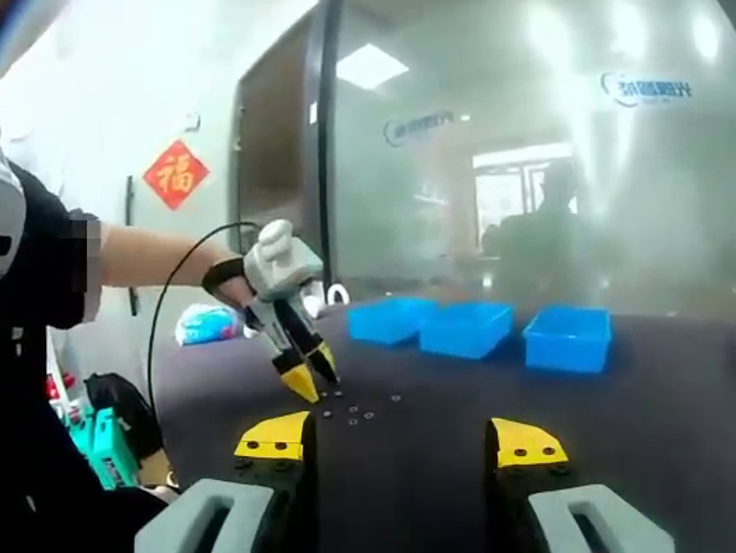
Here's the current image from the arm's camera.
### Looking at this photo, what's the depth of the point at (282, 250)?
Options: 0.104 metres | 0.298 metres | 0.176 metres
0.298 metres

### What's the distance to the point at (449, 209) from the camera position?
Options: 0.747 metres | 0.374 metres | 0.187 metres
0.747 metres

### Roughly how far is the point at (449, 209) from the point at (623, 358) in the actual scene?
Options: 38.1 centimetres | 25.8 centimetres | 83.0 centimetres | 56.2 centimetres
56.2 centimetres

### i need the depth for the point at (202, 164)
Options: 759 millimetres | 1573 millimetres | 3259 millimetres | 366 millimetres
1573 millimetres

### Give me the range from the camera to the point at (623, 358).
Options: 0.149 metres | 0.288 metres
0.288 metres

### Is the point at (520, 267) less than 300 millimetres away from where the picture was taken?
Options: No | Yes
No

